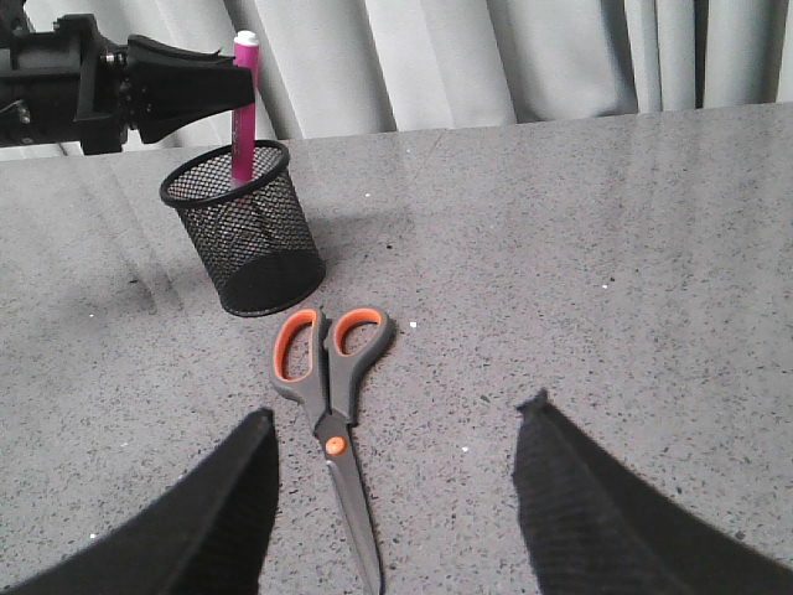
From the tips of the fingers, how far forward along the approach axis is the scissors? A rough figure will do. Answer in a sentence.
Answer: The remaining forward travel before the fingers are even with the scissors is 20 cm.
Left or right: where is the scissors relative to the jaws? Answer in a sentence.
Answer: Compared with the jaws, the scissors is off to the left.
